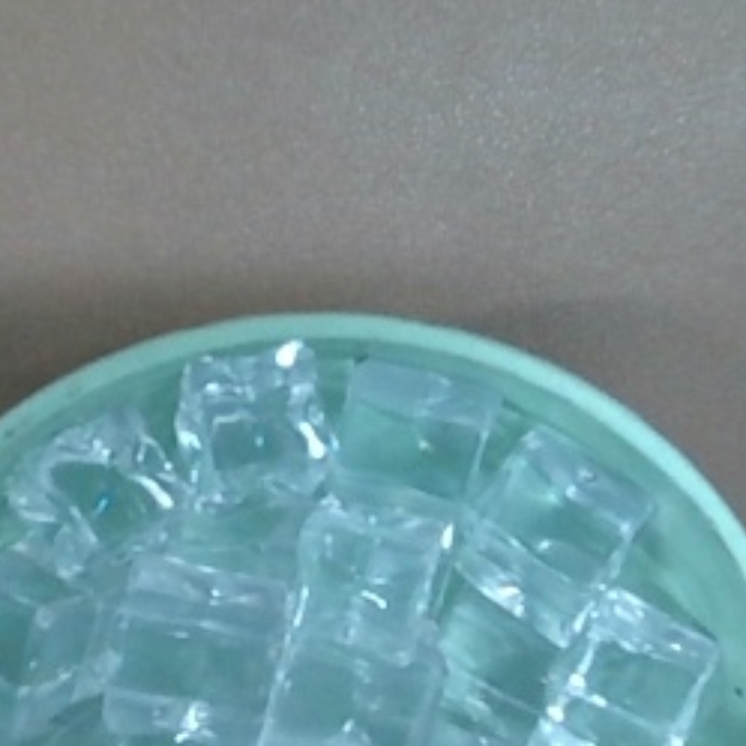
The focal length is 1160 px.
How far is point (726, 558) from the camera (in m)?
0.152
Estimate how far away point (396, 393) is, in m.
0.165
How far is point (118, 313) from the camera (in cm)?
19.5
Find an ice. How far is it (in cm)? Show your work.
Location: (253, 426)
Opposite edges: (177, 440), (325, 414)
Apparent span = √((325 - 177)² + (440 - 414)²) = 150 px
Real span ≈ 2.1 cm
Distance = focal length · real span / apparent span = 1160 · 2.1 / 150 = 16.2 cm
